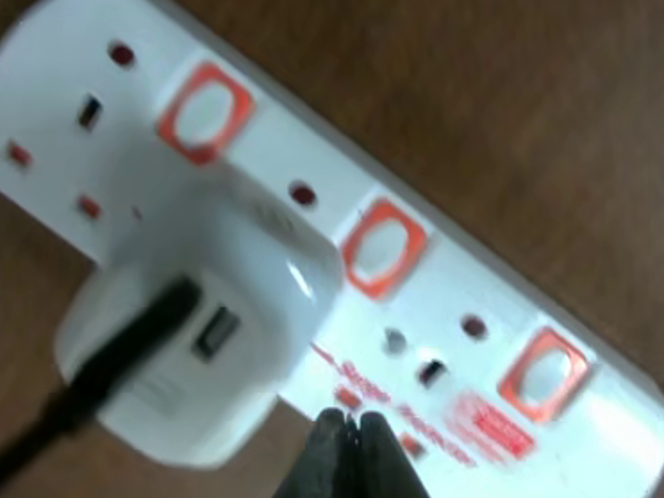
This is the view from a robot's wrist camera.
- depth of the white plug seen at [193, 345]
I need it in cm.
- It's about 12.2cm away.
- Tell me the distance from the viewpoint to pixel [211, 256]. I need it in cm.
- It's roughly 11.5cm from the lens.
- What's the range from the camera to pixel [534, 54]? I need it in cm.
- 14.5cm or so.
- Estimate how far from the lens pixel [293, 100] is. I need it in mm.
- 146mm.
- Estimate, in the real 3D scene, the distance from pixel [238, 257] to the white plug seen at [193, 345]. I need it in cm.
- Estimated: 2.2cm.
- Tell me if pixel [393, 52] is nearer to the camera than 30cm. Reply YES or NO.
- YES
